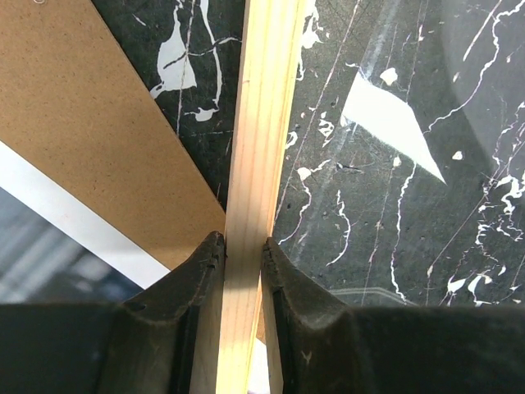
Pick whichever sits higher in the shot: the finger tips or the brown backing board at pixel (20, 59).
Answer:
the brown backing board at pixel (20, 59)
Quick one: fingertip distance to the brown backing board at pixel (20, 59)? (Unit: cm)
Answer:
10.4
